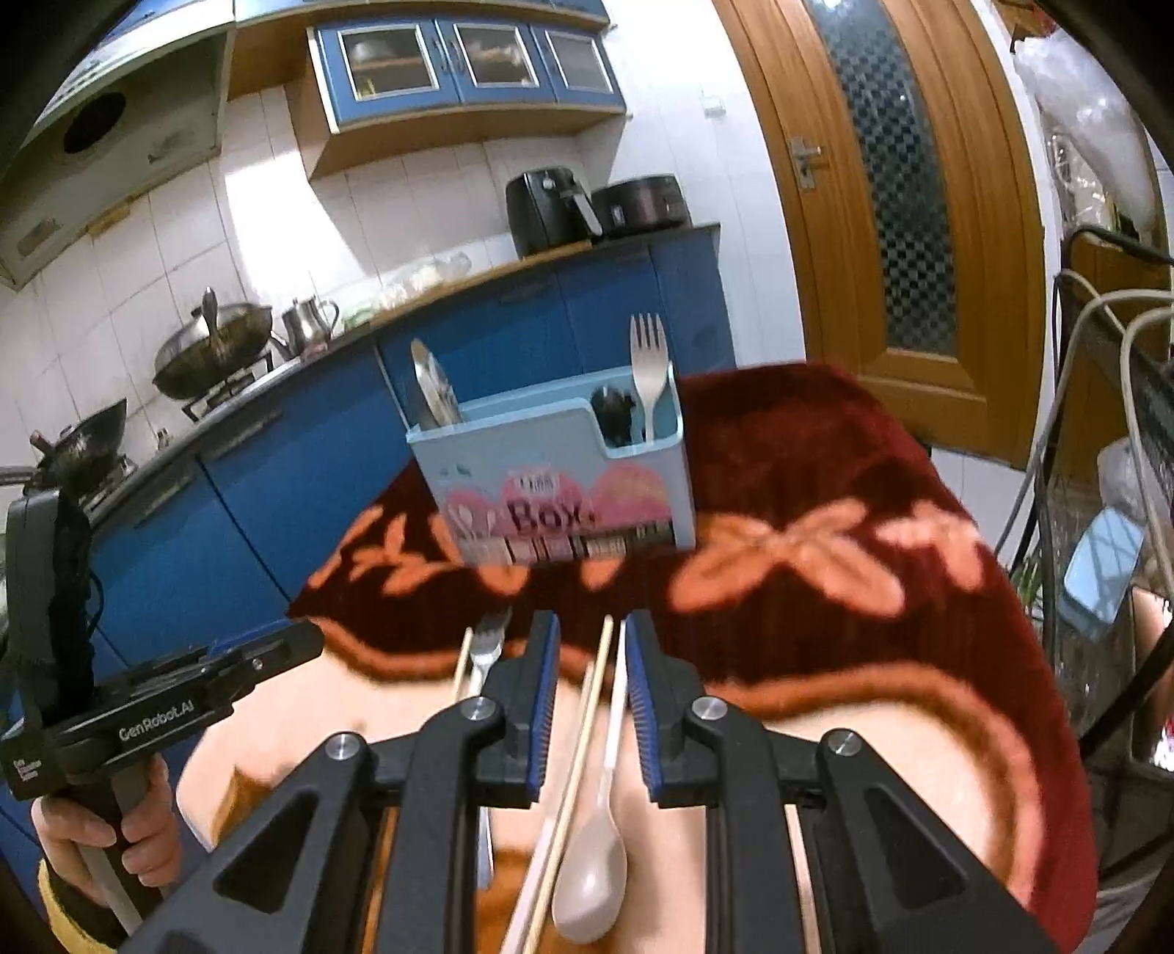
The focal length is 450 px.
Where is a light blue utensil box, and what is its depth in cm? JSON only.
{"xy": [527, 481], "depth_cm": 29.2}
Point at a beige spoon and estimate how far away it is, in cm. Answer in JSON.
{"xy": [593, 875], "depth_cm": 13.2}
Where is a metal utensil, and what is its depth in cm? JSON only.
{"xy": [650, 346], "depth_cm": 28.9}
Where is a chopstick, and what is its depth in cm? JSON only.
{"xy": [605, 637], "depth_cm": 24.0}
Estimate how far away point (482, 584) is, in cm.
31.6
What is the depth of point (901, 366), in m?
1.16
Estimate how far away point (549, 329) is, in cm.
98.5
